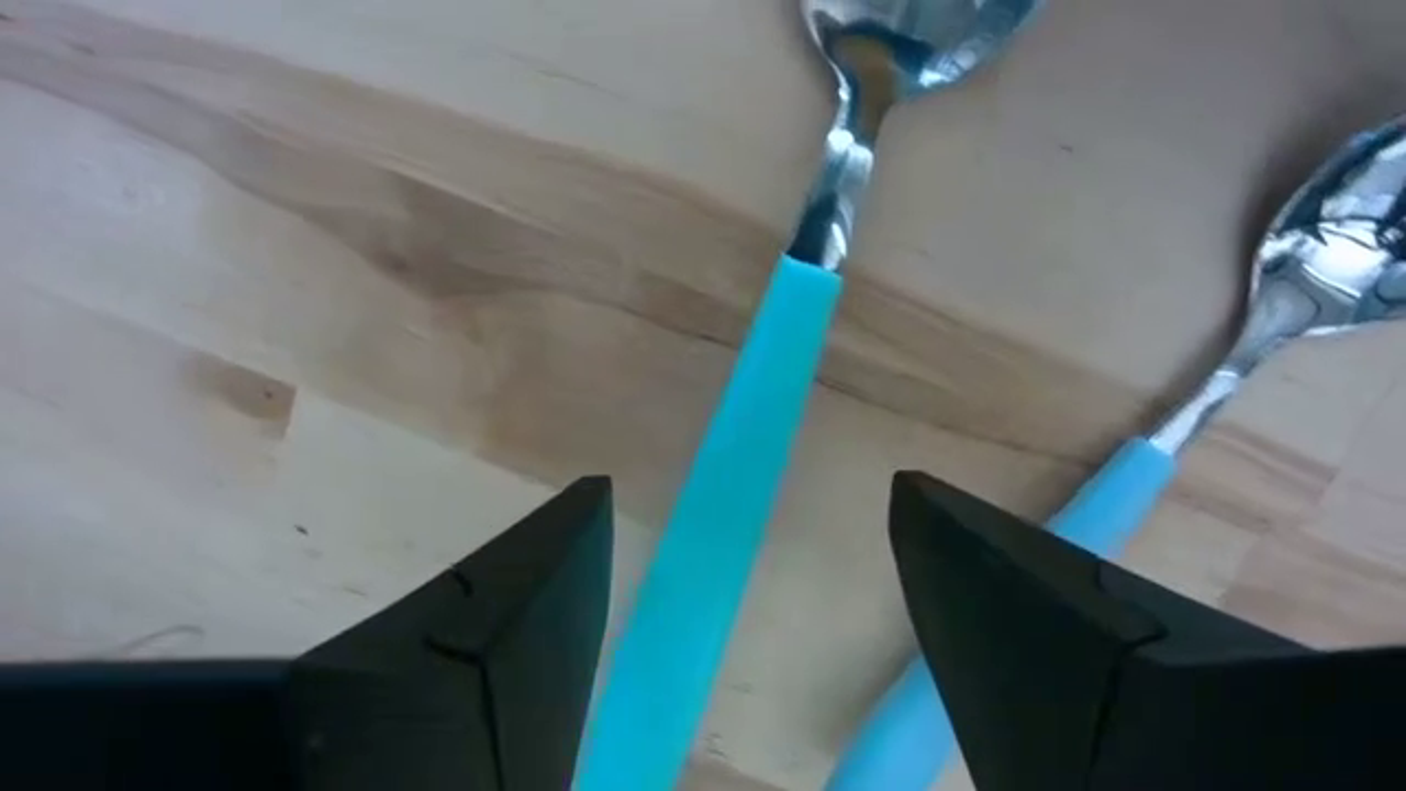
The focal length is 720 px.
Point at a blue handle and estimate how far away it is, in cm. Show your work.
Pixel: (651, 704)
Edge pixels: (670, 519), (758, 548)
Apparent size = √((758 − 670)² + (548 − 519)²) = 93 px
Real size ≈ 1.6 cm
Depth = focal length × real size ÷ apparent size = 720 × 1.6 ÷ 93 = 12.4 cm
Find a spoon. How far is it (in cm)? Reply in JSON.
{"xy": [1330, 260], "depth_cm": 11.0}
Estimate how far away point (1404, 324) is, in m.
0.116
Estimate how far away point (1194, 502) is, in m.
0.125
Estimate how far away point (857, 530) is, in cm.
13.1
